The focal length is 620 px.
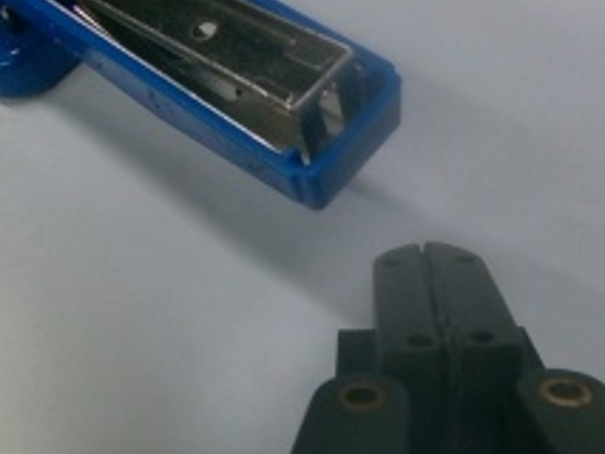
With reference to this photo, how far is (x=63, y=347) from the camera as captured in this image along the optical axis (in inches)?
4.70

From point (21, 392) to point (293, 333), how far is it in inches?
2.00

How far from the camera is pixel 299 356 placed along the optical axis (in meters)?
0.111

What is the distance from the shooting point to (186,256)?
0.124m

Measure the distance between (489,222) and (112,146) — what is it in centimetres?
8.1

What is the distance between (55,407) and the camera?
0.114 metres

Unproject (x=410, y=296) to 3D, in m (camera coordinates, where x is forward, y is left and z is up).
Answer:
(0.084, -0.015, -0.010)

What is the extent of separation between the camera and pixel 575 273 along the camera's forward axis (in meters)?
0.109

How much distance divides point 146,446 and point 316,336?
3.5 centimetres

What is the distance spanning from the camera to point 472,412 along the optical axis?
0.072 m

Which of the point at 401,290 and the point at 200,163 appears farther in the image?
the point at 200,163

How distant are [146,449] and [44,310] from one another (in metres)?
0.035

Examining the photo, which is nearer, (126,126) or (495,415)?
(495,415)

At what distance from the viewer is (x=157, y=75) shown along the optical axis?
4.13 inches

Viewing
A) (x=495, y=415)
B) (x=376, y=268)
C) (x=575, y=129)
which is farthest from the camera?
(x=575, y=129)

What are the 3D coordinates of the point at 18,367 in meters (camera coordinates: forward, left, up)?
(0.119, 0.052, -0.026)

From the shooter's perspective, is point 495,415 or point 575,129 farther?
point 575,129

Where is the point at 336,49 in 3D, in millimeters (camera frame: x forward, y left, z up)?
(91, -5, 26)

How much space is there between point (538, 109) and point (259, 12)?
62mm

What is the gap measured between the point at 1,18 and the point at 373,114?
9.2 cm

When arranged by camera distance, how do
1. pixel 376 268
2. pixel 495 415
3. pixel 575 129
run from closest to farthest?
1. pixel 495 415
2. pixel 376 268
3. pixel 575 129

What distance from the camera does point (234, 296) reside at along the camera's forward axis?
11.8 centimetres

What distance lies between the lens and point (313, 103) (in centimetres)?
9.0
